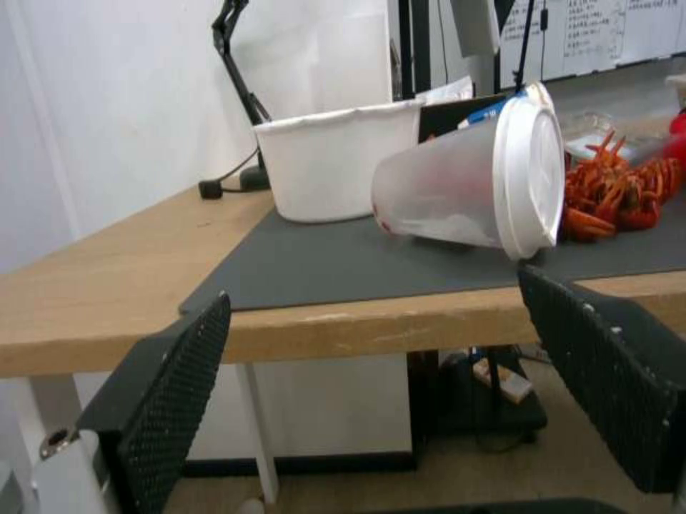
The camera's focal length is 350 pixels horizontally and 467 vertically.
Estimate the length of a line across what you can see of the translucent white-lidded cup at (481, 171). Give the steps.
Actual size ≈ 13.6 cm
Edges: (394, 155), (563, 186)
Size in the image = √((563 - 394)² + (186 - 155)²) = 172 px
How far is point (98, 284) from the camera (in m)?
0.358
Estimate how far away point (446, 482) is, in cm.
104.1
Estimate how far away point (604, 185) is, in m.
0.274
